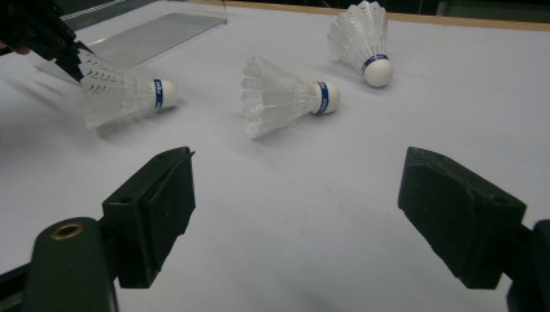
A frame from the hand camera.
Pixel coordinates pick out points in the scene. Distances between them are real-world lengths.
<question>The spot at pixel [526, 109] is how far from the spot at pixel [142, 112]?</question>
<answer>33.4 centimetres.</answer>
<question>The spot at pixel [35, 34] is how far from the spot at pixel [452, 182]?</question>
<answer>28.2 centimetres.</answer>
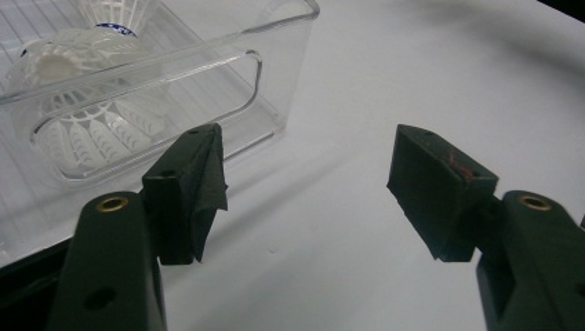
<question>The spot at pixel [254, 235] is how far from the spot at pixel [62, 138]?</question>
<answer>10.8 centimetres.</answer>
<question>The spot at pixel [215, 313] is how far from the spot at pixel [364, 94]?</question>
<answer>18.7 centimetres.</answer>
